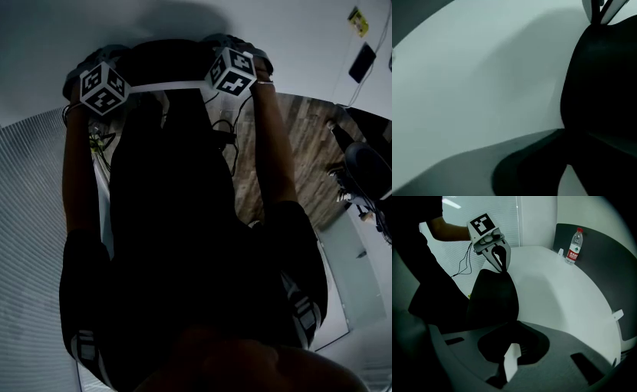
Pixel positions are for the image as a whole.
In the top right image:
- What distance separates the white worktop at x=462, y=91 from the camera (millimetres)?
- 184 millimetres
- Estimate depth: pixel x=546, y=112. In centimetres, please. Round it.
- 14 centimetres
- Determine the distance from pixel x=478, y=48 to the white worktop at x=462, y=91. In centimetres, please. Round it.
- 8 centimetres
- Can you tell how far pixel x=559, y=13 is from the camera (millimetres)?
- 216 millimetres
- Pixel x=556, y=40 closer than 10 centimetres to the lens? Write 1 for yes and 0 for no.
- 0
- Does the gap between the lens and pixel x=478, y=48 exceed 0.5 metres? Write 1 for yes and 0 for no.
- 0
